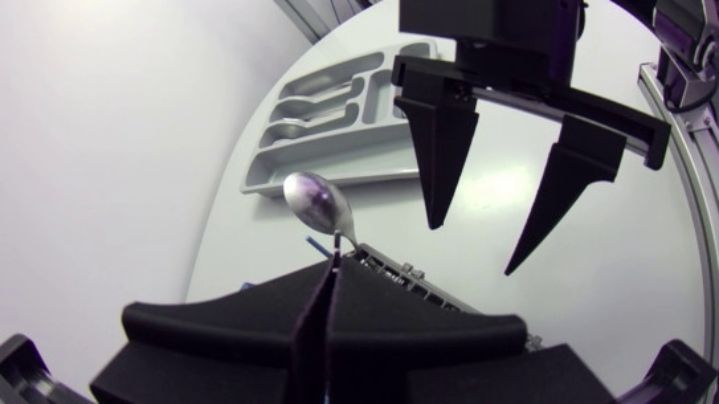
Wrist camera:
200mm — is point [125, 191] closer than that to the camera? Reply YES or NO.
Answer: NO
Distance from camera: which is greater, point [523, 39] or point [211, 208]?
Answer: point [211, 208]
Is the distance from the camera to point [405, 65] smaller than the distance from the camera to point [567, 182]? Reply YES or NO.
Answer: NO
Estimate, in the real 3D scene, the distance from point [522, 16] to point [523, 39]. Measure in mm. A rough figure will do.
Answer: 8
